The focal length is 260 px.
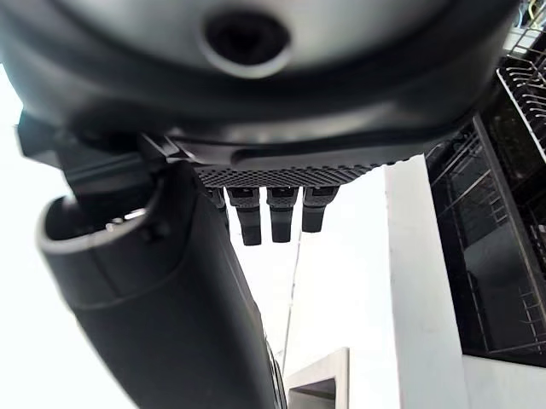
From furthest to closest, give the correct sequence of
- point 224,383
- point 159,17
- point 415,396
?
point 415,396
point 224,383
point 159,17

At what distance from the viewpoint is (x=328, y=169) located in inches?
3.15

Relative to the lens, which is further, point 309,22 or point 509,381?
point 509,381

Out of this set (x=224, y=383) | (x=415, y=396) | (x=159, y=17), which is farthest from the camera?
(x=415, y=396)

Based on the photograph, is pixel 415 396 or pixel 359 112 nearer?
pixel 359 112

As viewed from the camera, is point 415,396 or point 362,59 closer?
point 362,59

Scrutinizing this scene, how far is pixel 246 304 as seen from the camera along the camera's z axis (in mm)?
77

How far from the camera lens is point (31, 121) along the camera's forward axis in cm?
5.1

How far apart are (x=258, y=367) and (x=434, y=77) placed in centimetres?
8.5

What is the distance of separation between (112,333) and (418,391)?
0.148m

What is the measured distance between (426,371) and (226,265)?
0.134m

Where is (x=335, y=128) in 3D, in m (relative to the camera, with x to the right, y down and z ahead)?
(0.015, -0.020, 0.059)

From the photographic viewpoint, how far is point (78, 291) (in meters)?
0.050

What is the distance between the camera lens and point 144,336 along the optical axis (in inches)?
2.16

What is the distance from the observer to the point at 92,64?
4.4 centimetres

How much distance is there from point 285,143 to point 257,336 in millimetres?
58

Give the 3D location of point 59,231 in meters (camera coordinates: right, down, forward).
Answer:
(-0.044, 0.004, 0.053)

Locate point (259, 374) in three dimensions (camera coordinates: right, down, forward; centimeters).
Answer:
(-0.4, 4.7, 7.6)

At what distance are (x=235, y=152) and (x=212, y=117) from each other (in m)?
0.011

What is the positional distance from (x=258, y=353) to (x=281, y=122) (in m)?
0.066

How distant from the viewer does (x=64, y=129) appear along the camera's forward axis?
1.98 inches

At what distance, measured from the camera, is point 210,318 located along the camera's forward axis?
0.202 ft

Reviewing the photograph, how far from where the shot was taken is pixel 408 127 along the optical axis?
63 millimetres
